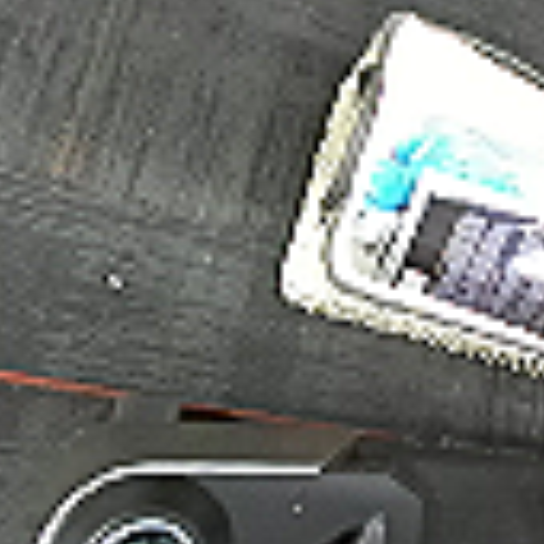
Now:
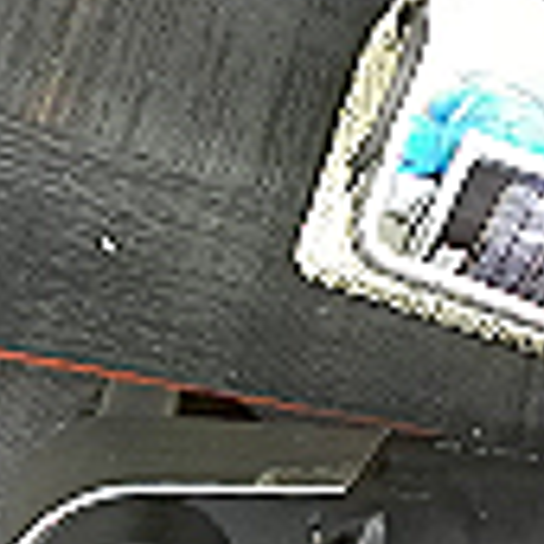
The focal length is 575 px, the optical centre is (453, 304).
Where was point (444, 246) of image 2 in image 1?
[409, 270]
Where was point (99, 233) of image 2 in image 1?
[107, 271]
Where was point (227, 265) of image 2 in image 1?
[219, 295]
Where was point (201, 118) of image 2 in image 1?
[193, 168]
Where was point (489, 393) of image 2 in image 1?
[459, 402]
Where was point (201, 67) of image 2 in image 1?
[193, 124]
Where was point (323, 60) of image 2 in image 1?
[299, 113]
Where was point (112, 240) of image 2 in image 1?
[118, 277]
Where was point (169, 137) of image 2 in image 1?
[166, 186]
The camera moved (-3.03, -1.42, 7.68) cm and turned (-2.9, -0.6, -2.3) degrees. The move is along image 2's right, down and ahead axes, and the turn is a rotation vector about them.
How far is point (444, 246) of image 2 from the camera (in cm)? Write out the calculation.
Same point in image 1: (409, 270)
Lens distortion: small
With the camera's turn undone = (409, 270) rotated by (2.9, 0.6, 2.3) degrees = (417, 239)
Disparity in x = 417 − 444 = -27 px
Pixels from centre = 417 − 453 = -36 px
Depth = (focal length × move right − pixels from centre × move ahead) / disparity = (575 × (-3.03) − (-36) × 7.68) / (-27) = (-1742.25 − (-276.48)) / (-27) = -1465.77 / (-27) = 54.3 cm
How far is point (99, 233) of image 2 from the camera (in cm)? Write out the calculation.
Same point in image 1: (107, 271)
Lens distortion: small
With the camera's turn undone = (107, 271) rotated by (2.9, 0.6, 2.3) degrees = (116, 228)
Disparity in x = 116 − 99 = 17 px
Pixels from centre = 116 − 453 = -337 px
Depth = (focal length × move right − pixels from centre × move ahead) / disparity = (575 × (-3.03) − (-337) × 7.68) / 17 = (-1742.25 − (-2588.16)) / 17 = 845.91 / 17 = 49.8 cm
